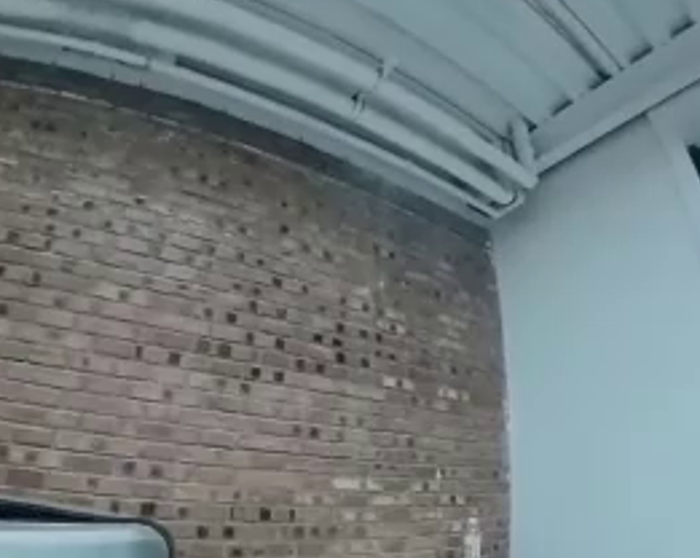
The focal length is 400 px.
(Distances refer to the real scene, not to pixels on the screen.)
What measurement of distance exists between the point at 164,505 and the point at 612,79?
265.8 centimetres

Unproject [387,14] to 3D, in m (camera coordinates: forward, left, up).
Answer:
(1.721, -0.188, 1.155)

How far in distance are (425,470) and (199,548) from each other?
970mm

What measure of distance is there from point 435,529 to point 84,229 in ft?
5.773

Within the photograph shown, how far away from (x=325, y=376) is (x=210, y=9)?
1361 mm

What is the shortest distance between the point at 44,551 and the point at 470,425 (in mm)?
1947

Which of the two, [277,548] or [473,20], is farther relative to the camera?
[473,20]

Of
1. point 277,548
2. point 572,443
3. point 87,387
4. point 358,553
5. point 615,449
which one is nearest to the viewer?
point 87,387

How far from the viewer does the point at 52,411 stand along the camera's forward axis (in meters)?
0.898

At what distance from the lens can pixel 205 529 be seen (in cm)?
99.9

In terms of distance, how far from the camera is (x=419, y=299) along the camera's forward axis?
1908 millimetres

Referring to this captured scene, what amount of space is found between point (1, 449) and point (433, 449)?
1581 millimetres

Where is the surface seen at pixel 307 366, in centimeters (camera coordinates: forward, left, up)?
(142.8, 15.1, -30.9)

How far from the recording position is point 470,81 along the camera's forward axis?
203.3cm

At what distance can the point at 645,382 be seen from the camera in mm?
1506

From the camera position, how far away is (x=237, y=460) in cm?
114.9

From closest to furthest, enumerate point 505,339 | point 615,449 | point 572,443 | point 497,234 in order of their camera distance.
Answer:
1. point 615,449
2. point 572,443
3. point 505,339
4. point 497,234

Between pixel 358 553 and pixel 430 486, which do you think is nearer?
pixel 358 553

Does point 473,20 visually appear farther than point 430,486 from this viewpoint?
Yes

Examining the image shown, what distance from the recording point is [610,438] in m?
1.535

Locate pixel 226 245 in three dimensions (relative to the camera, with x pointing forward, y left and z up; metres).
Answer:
(1.436, 0.438, 0.130)

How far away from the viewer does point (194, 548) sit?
958mm

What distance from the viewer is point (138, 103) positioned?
146.3cm
